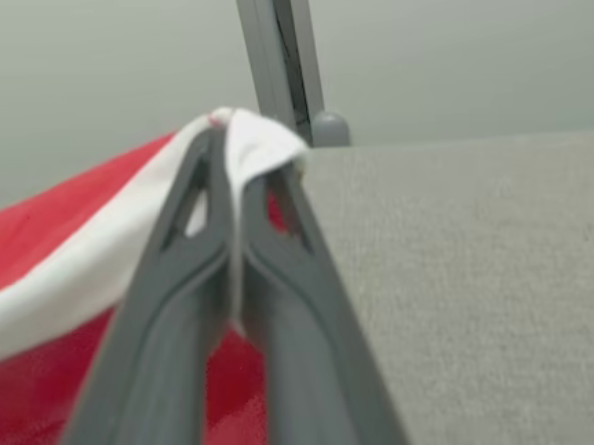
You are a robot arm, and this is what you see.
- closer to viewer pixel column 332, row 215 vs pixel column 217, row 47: Pixel column 332, row 215.
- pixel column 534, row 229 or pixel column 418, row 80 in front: Pixel column 534, row 229.
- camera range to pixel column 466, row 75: 0.676m.
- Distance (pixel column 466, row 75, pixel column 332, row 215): 0.387m.
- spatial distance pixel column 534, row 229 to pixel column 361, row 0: 0.397m.
